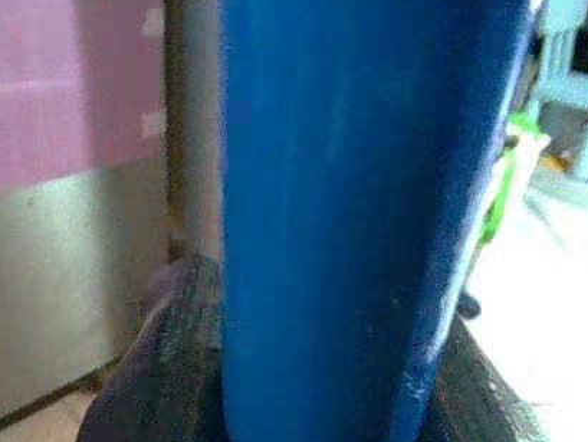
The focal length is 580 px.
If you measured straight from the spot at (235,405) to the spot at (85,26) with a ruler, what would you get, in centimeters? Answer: 74.5
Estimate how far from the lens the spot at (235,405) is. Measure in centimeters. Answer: 5.9
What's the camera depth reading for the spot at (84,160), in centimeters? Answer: 78.3
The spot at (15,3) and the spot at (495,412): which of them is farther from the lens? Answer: spot at (15,3)
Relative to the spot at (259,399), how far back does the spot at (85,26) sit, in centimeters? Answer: 65.6
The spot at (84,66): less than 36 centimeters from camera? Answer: no
